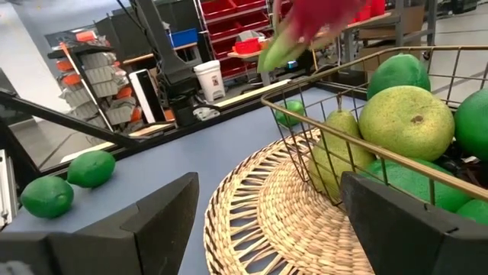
Input: How far does the green lime at (48, 195) lie from the point of view of this shot? (in millimeters) Leave out the unit.
Output: 388
Input: Shift the hand to face the green lime at (48, 195): how much over and up or down? (in millimeters) Leave out the unit. Positive means right and down.
Output: [-323, +165]
Input: Relative to my gripper, is the pear at (341, 121) on the left or the right?
Output: right
